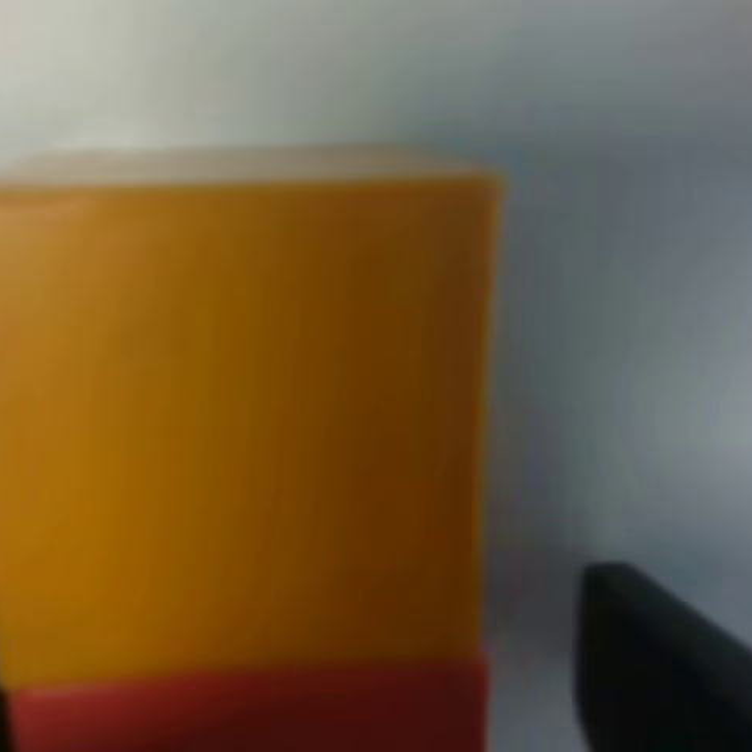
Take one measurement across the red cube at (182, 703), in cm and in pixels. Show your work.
True span ≈ 4.2 cm
Edges: (7, 703), (483, 703)
Span in pixels = 483 - 7 = 476 px
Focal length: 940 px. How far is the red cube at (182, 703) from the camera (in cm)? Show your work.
Depth = focal length * true span / span in pixels = 940 * 4.2 / 476 = 8.3 cm
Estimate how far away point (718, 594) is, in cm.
10.9
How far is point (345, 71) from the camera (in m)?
0.099
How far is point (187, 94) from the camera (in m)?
0.098
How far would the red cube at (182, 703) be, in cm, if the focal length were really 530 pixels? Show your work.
Depth = focal length * true span / span in pixels = 530 * 4.2 / 476 = 4.7 cm
